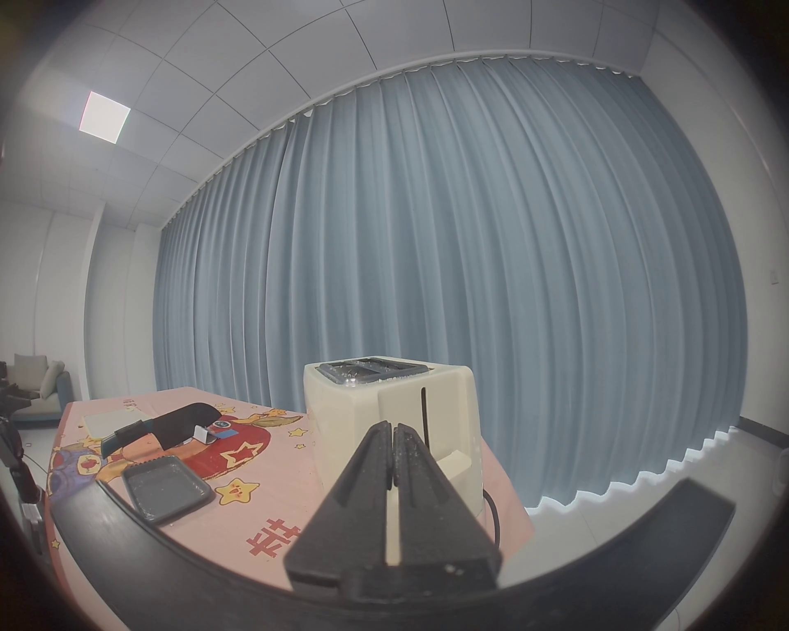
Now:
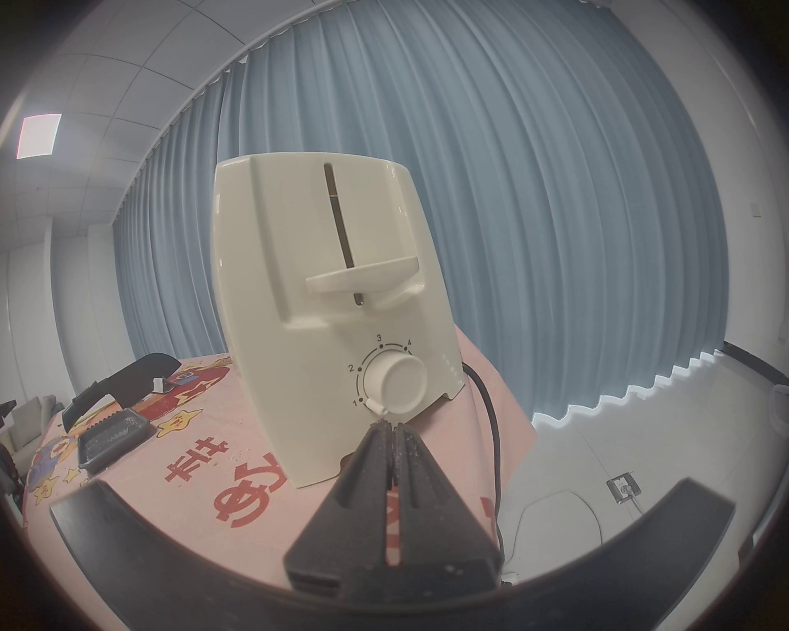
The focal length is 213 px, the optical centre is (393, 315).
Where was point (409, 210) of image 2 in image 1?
[471, 411]
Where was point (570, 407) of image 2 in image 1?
[578, 493]
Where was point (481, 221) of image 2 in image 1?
[512, 312]
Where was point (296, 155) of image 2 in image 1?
[406, 387]
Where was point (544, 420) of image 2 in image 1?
[550, 505]
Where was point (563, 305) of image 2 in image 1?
[582, 396]
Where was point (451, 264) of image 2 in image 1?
[479, 349]
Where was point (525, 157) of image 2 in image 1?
[559, 251]
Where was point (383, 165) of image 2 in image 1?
[459, 375]
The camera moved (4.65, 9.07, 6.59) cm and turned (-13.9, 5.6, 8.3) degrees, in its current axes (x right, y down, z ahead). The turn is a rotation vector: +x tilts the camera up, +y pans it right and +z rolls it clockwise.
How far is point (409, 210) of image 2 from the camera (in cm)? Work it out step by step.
Same point in image 1: (471, 411)
Lens distortion: too large to triangulate
Depth ≈ 11.7 cm
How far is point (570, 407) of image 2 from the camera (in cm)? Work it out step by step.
Same point in image 1: (578, 493)
Lens distortion: too large to triangulate
Depth ≈ 84.4 cm
